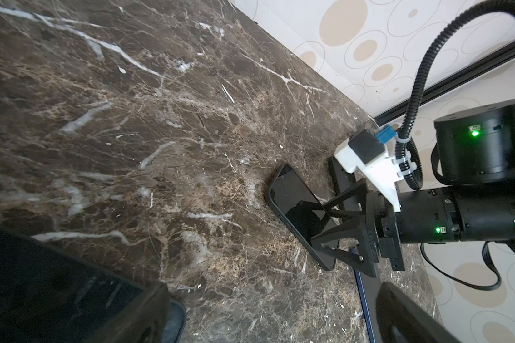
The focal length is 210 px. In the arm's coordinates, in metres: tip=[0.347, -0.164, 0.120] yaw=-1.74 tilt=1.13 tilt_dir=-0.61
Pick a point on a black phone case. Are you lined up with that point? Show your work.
Black phone case: pixel (273, 206)
Going straight down, the gripper lands at: (174, 298)
Gap right in the picture ~ 0.100 m
Gap up in the picture ~ 0.095 m
Picture right, in the arm's axes = (cos(yaw), sin(yaw)) = (cos(-1.74), sin(-1.74)) = (-0.168, -0.986)
Picture up, in the arm's axes = (-sin(yaw), cos(yaw)) = (0.986, -0.168)
Move = gap right * picture right + gap up * picture up = 0.100 * (-0.168, -0.986) + 0.095 * (0.986, -0.168) = (0.077, -0.115) m
Target = tip + move = (0.347, -0.164) + (0.077, -0.115) = (0.424, -0.279) m
Distance to move = sqrt(0.077**2 + (-0.115)**2) = 0.138 m
Lined up (within 0.02 m)? 0.138 >= 0.02, so no
